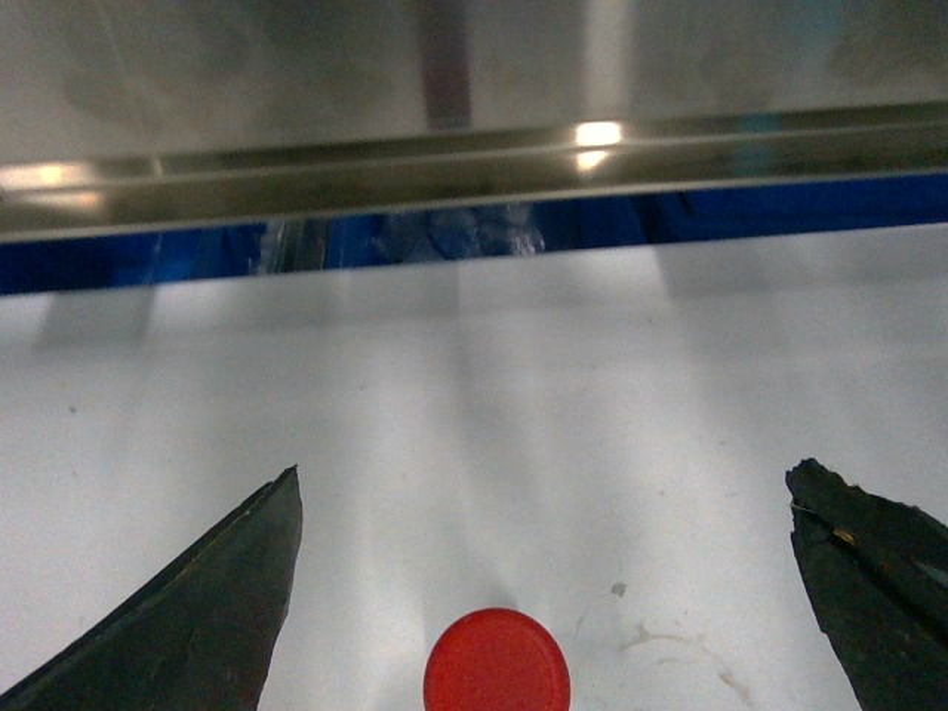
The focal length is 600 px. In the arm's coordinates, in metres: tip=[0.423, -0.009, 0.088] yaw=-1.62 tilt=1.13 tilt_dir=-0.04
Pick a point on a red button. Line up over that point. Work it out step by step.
Red button: at (495, 659)
Going straight down, the gripper lands at: (527, 608)
Error right in the picture ≈ -0.009 m
Error up in the picture ≈ -0.012 m
Picture right, in the arm's axes = (cos(yaw), sin(yaw)) = (cos(-1.62), sin(-1.62)) = (-0.049, -0.999)
Picture up, in the arm's axes = (-sin(yaw), cos(yaw)) = (0.999, -0.049)
Move = error right · picture right + error up · picture up = -0.009 · (-0.049, -0.999) + (-0.012) · (0.999, -0.049) = (-0.012, 0.010) m
Goal = tip + move = (0.423, -0.009) + (-0.012, 0.010) = (0.411, 0.001) m
Distance to move = √((-0.012)² + 0.010²) = 0.016 m
Lined up before the move (within 0.02 m)? 0.016 < 0.02, so yes
